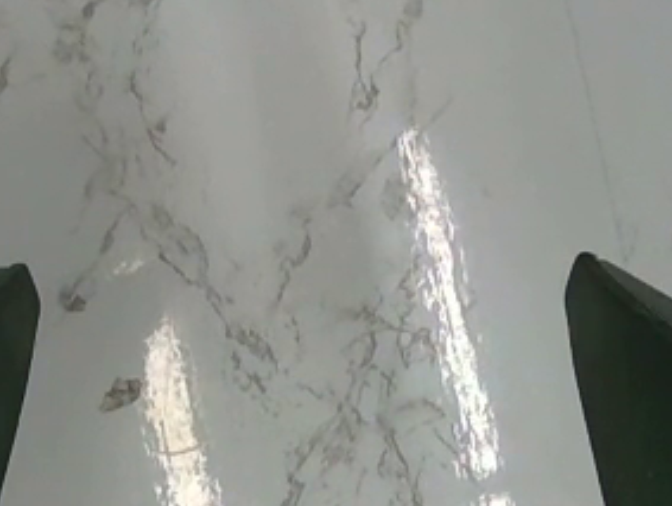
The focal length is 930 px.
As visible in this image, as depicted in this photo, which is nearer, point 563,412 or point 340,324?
point 340,324

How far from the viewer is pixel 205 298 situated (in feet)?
0.769

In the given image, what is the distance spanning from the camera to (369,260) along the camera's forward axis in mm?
257

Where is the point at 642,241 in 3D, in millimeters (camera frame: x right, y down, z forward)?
(100, -4, 308)

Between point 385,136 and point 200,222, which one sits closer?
point 200,222

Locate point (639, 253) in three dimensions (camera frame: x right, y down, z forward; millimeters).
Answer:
(99, 0, 307)

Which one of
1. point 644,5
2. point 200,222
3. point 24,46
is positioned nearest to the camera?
point 24,46

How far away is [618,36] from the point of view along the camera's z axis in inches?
12.02

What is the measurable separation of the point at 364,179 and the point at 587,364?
0.123 metres

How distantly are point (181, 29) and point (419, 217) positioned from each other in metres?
0.085

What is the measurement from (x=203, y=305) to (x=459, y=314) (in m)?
0.078

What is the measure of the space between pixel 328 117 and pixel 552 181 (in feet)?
0.261

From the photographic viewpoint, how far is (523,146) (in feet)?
0.934

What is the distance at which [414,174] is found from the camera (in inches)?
10.45

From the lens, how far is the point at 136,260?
0.226m

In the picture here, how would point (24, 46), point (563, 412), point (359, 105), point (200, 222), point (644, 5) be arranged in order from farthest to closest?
1. point (644, 5)
2. point (563, 412)
3. point (359, 105)
4. point (200, 222)
5. point (24, 46)

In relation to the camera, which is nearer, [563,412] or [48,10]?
[48,10]

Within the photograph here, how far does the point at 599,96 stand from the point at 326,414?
0.451 feet

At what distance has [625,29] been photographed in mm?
307

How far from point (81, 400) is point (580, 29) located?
0.627ft

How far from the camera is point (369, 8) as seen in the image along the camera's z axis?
0.259 metres

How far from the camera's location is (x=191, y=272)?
0.233 m

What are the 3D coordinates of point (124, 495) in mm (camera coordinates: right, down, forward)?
(-50, 57, 224)
